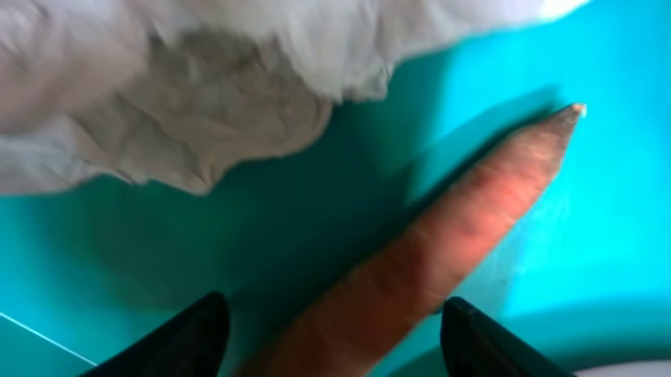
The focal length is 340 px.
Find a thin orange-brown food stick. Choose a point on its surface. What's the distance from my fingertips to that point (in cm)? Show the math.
Where the fingertips would meet: at (333, 310), depth ≈ 9.5 cm
Thin orange-brown food stick: at (367, 313), depth ≈ 9.0 cm
Ahead = object depth - fingertip depth = 9.0 - 9.5 = -0.5 cm
Right of the fingertips ≈ 0.9 cm
Down from the fingertips ≈ -0.1 cm
Distance = √(ahead² + right² + down²) = √((-0.5)² + 0.9² + (-0.1)²) = 1.0 cm
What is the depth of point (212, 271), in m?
0.10
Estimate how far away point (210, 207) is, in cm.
8.9
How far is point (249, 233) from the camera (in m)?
0.09
